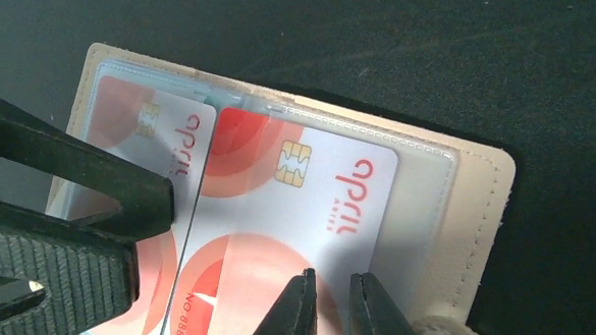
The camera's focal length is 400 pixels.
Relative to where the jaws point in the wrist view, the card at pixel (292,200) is 1.6 cm up.
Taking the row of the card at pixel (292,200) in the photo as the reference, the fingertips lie below it.
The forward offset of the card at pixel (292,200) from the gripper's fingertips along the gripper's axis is 1.9 cm.
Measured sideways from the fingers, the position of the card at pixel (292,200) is 1.1 cm left.
